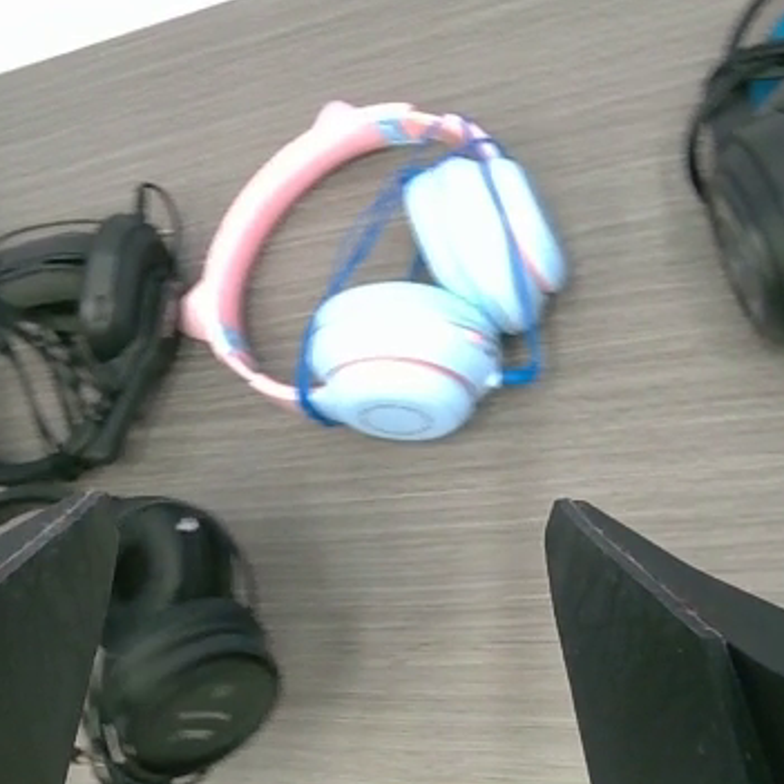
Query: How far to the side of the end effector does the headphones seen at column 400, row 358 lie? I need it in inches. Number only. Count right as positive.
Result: 1.1
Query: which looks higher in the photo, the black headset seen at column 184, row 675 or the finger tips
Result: The finger tips
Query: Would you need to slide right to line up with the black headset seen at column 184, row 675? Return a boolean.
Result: False
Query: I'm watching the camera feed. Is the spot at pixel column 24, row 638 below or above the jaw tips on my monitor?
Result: Below
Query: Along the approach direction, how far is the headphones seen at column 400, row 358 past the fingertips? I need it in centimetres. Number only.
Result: 18.3
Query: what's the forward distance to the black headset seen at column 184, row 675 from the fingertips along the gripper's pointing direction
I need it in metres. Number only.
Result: 0.050
